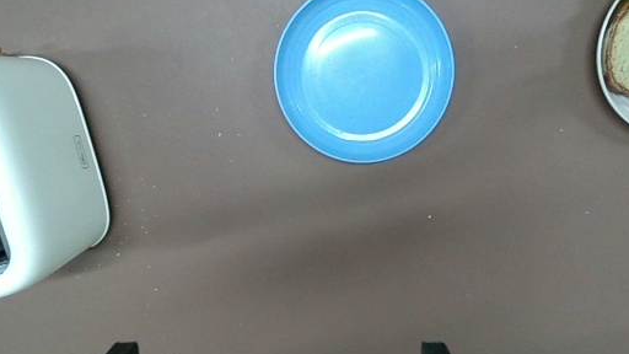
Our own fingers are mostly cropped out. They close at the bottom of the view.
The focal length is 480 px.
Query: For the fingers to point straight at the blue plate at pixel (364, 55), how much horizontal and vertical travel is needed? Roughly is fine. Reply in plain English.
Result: Depth aside, aligning with the blue plate needs a move of 68 mm right and 159 mm up.
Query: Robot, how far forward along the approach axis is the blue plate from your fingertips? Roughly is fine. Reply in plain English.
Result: Projected onto the approach axis, the distance from the fingertips to the blue plate comes to 388 mm.
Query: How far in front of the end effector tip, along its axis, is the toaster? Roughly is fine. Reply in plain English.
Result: Looking down the gripper's axis, the fingertips are behind the toaster by 250 mm.
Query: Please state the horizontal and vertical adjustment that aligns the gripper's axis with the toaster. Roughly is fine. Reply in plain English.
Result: In its own frame, the gripper should go toward the toaster by 257 mm left and 66 mm up.
